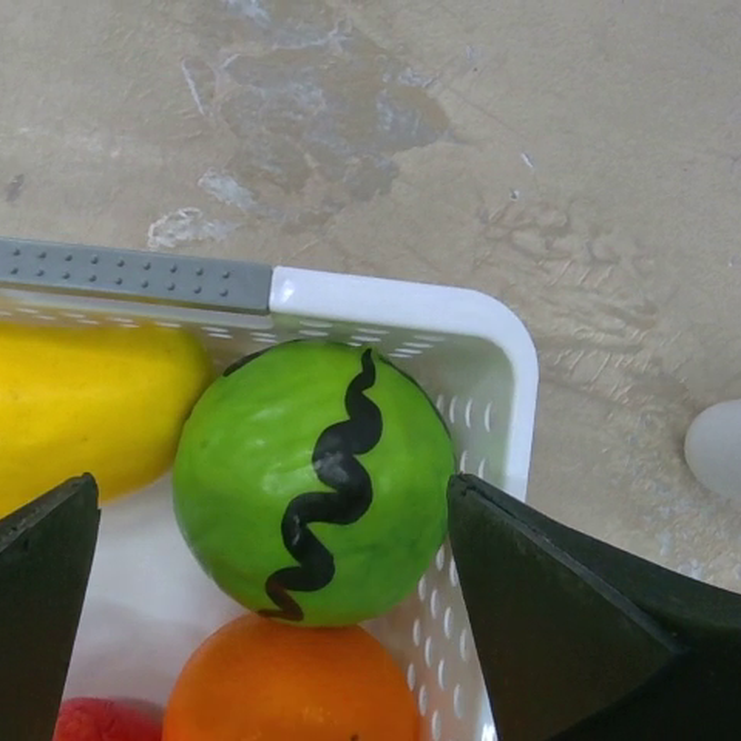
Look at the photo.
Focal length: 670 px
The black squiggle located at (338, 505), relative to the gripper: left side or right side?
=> Going by the photo, right.
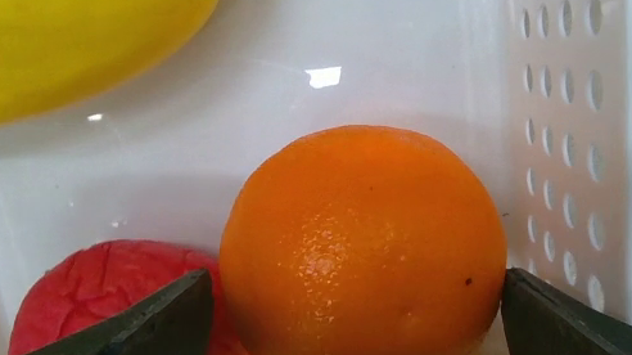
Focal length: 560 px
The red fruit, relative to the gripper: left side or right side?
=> Going by the photo, left.
